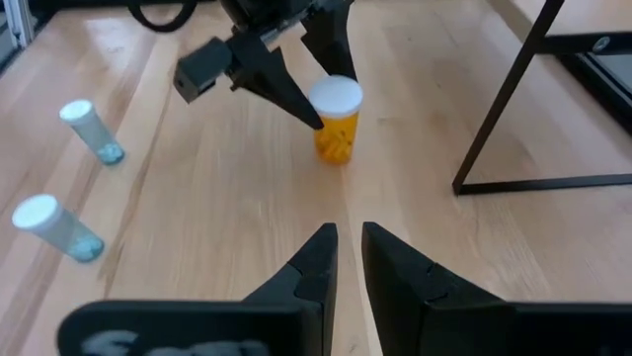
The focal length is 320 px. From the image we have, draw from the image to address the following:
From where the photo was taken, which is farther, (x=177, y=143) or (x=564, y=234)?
(x=177, y=143)

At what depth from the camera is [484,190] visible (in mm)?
287

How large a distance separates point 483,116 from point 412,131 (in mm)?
85

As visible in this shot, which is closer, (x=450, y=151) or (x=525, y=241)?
(x=525, y=241)

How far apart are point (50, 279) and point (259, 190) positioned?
0.573 feet

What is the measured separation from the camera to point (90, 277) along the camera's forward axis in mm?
246

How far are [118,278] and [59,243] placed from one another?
0.153 ft

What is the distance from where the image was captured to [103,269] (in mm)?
250

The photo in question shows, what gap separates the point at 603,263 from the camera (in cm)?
24.6

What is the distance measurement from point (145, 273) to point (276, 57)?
0.191 m

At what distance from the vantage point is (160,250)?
259 millimetres

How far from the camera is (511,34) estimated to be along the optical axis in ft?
1.479

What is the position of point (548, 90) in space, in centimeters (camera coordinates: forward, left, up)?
(37.4, -27.3, 10.6)

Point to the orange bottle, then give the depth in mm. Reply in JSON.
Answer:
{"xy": [336, 123], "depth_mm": 264}

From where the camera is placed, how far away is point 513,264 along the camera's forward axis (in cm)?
24.7

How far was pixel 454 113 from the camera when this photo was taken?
352 mm

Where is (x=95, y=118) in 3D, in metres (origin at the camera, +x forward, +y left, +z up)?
(0.280, 0.196, 0.055)
